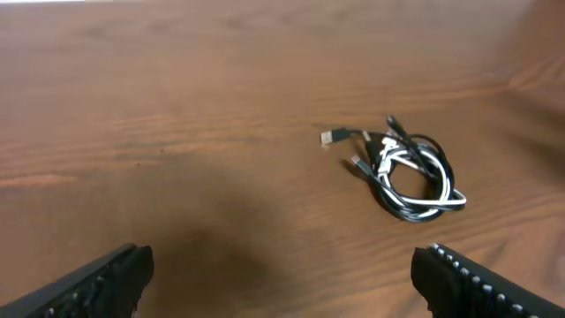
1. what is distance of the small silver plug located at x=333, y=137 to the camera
The camera is separated from the small silver plug located at x=333, y=137 by 32.6 cm.
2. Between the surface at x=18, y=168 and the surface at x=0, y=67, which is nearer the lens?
Out of the surface at x=0, y=67 and the surface at x=18, y=168, closest to the camera is the surface at x=18, y=168.
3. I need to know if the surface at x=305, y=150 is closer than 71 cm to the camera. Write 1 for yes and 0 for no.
1
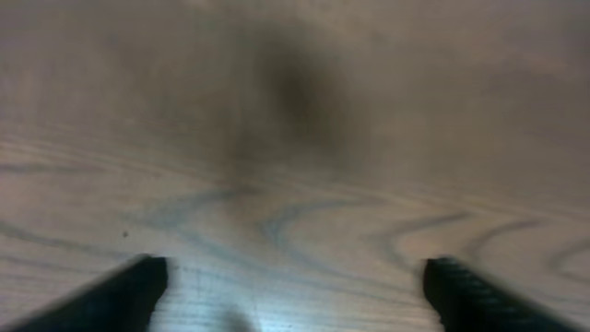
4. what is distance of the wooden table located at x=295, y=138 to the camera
The camera is separated from the wooden table located at x=295, y=138 by 29.8 cm.
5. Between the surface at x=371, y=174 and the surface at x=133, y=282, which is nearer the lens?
Out of the surface at x=133, y=282 and the surface at x=371, y=174, closest to the camera is the surface at x=133, y=282.
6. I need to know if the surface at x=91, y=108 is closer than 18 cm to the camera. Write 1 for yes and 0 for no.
0
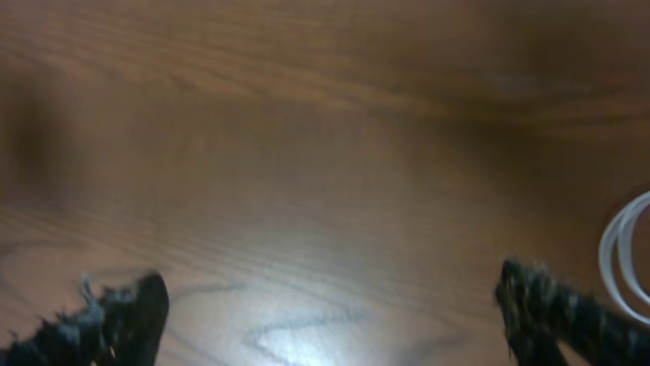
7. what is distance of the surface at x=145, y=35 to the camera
The camera is separated from the surface at x=145, y=35 by 33.8 cm.
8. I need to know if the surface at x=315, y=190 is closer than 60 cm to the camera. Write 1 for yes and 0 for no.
1
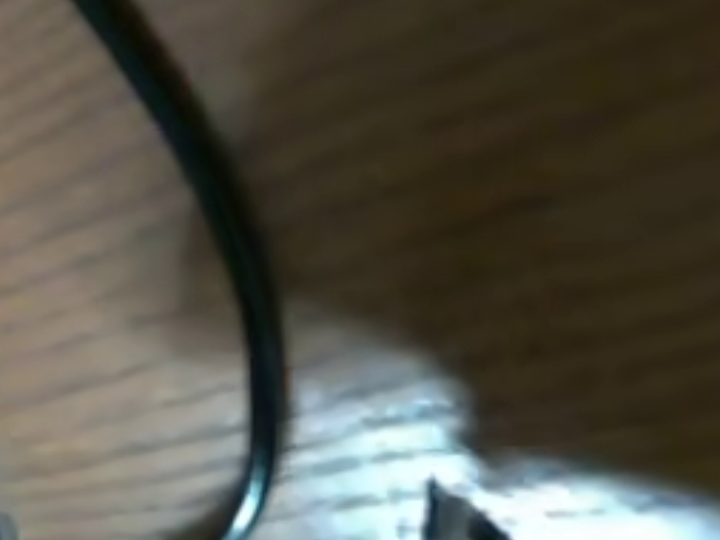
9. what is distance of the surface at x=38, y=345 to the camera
The camera is separated from the surface at x=38, y=345 by 12.3 cm.
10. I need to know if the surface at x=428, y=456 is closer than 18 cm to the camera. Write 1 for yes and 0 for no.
1
